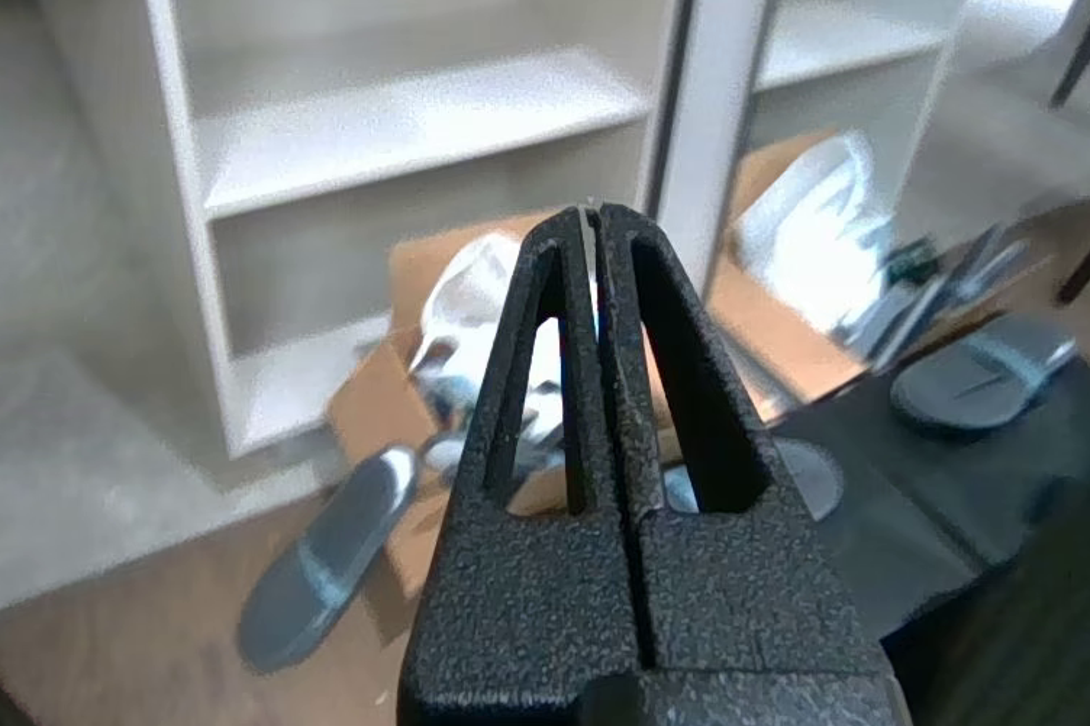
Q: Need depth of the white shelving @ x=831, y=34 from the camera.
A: The depth is 132.4 cm.
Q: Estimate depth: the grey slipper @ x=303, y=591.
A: Close to 97.2 cm.
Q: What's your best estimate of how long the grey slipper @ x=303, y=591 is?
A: About 28.1 cm.
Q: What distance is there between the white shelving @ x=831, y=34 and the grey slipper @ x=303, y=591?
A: Straight line: 100.3 cm.
